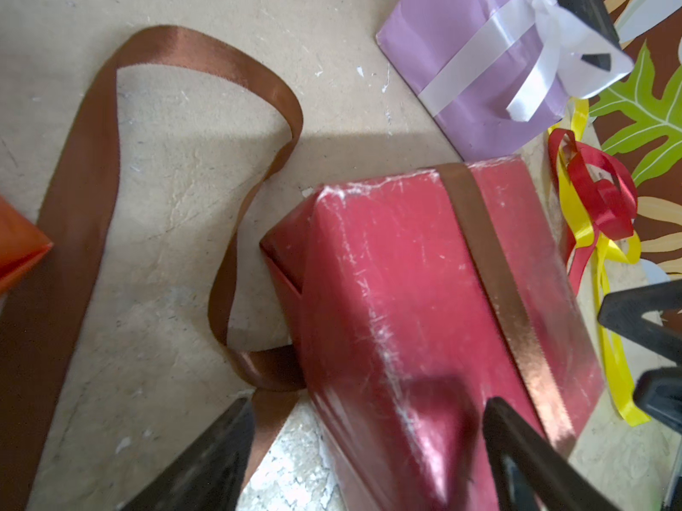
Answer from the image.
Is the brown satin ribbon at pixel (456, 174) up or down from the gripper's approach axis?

Up.

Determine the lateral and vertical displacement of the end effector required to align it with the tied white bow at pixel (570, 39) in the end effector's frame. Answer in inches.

Right by 5.5 inches and up by 4.8 inches.

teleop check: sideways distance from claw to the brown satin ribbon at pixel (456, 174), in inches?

Right by 1.4 inches.

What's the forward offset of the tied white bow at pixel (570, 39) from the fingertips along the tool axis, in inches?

About 7.1 inches.

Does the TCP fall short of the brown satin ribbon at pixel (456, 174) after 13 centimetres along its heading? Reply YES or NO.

NO.

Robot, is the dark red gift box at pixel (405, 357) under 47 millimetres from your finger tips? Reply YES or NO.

YES.

